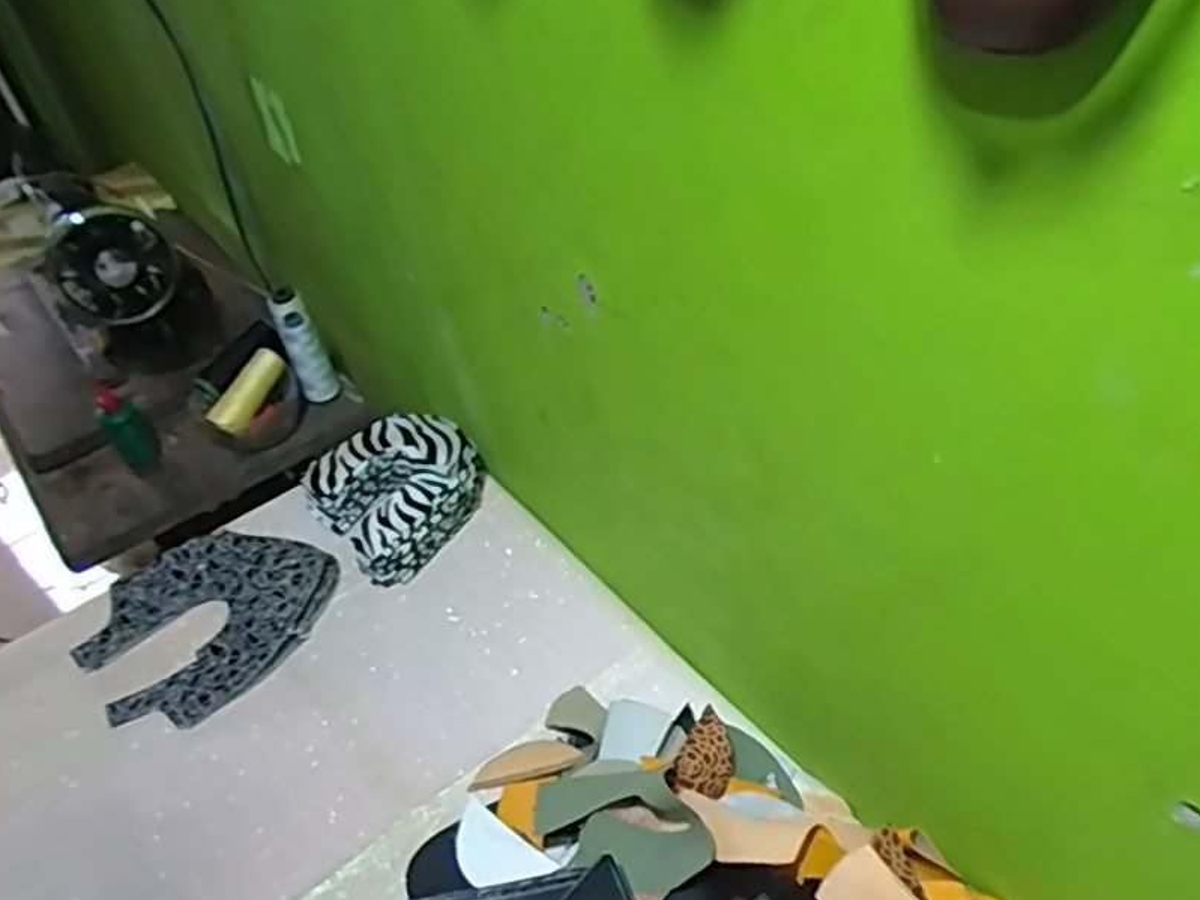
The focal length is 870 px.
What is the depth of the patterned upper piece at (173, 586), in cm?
85.8
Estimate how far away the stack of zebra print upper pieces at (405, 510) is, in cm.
92.7
